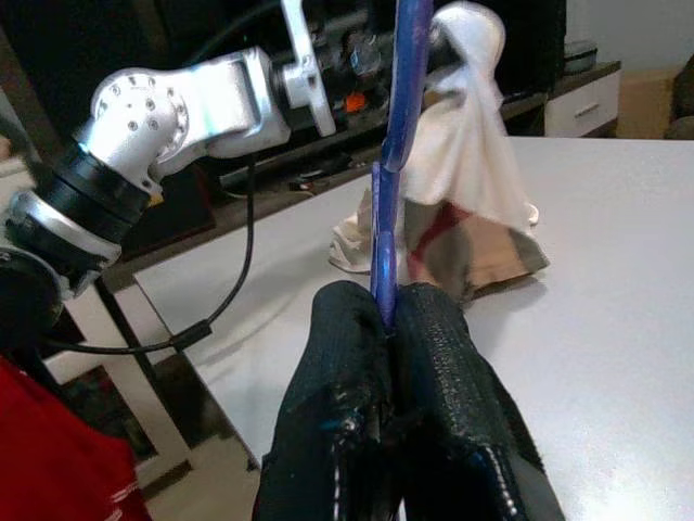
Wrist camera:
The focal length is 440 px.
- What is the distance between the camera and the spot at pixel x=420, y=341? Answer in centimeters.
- 7.4cm.
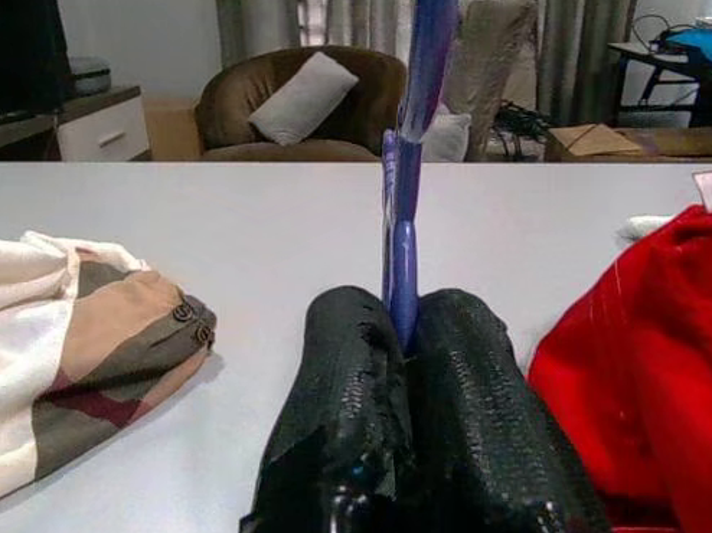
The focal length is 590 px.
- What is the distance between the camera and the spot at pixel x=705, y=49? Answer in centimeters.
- 137.8cm.
